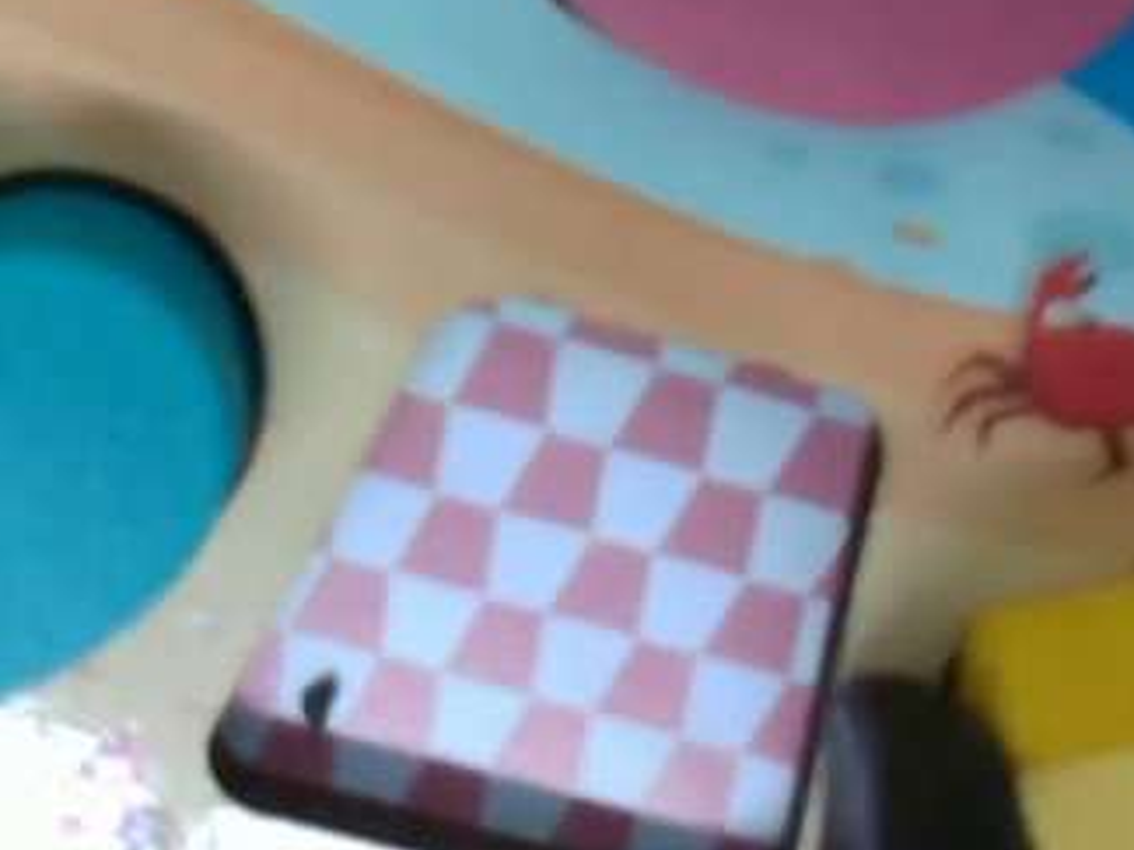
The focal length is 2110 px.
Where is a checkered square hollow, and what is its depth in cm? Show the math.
Pixel: (551, 638)
Edge pixels: (336, 520), (819, 652)
Size in the image = √((819 − 336)² + (652 − 520)²) = 501 px
Physical size ≈ 2.7 cm
Distance = focal length × physical size / size in the image = 2110 × 2.7 / 501 = 11.4 cm
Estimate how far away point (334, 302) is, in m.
0.106
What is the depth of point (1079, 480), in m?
0.111
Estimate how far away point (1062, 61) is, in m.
0.096
